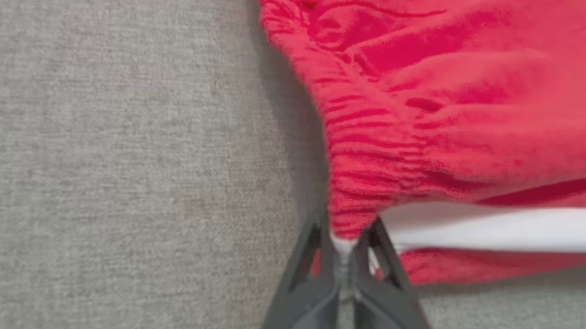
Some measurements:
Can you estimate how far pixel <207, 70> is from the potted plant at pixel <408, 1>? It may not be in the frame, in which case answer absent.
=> absent
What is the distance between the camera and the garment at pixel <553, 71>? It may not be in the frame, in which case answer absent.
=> 15.9 cm
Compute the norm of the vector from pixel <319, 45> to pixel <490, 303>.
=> 9.3 cm
